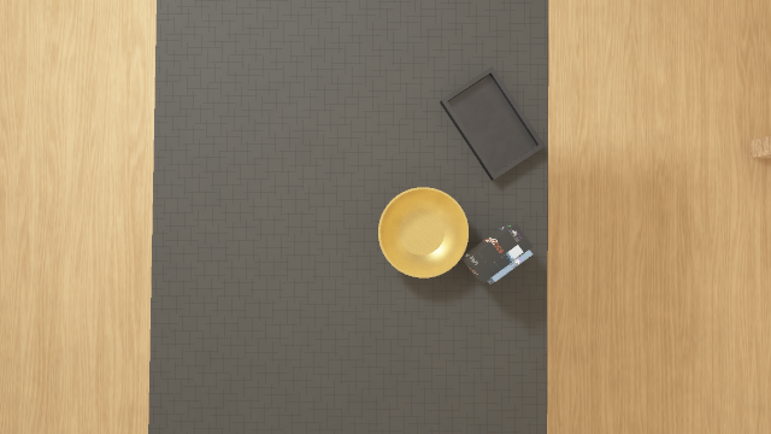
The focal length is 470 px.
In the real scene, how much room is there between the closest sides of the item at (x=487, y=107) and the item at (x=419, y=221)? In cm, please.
7 centimetres

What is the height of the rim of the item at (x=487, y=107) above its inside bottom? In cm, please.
1 centimetre

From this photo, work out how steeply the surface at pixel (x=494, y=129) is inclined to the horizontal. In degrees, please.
0°

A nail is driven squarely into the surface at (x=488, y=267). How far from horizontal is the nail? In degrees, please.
90°

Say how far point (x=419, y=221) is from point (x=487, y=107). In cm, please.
20 centimetres

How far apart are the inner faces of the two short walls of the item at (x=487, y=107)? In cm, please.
13 centimetres

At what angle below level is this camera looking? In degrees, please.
89°

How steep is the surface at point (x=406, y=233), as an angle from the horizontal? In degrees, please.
1°

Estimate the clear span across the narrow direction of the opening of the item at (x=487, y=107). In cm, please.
8 centimetres

